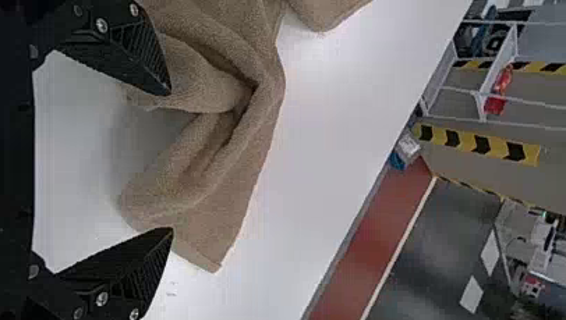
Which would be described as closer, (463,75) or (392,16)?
(392,16)

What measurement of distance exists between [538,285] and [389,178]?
10730 millimetres

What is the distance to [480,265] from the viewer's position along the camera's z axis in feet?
17.98

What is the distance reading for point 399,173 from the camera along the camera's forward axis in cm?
239.6

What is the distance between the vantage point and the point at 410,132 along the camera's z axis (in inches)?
83.49

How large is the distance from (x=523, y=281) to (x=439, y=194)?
9.39 meters

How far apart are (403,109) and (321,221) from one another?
0.861 feet

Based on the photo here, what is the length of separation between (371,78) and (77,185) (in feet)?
1.32

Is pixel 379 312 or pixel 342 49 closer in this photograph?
pixel 342 49

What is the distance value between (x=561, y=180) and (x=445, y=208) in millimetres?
1643

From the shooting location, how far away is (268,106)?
0.28m

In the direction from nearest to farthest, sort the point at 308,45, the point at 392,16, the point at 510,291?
1. the point at 308,45
2. the point at 392,16
3. the point at 510,291

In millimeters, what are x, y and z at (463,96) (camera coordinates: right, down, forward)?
(1275, -448, 2103)

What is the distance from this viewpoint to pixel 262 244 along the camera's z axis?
1.321ft

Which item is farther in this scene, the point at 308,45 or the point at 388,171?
the point at 388,171

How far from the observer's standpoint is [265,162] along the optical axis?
0.37m

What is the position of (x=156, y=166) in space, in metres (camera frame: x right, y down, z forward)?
(-0.106, 0.005, 0.257)

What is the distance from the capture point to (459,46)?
7.859ft

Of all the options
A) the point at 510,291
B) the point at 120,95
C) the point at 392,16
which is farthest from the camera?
the point at 510,291

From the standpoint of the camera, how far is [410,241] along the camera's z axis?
2.94m

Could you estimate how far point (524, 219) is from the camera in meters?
5.74

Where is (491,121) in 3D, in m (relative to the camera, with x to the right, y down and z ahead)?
(1.338, -0.246, 1.907)

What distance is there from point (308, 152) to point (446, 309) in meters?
5.54
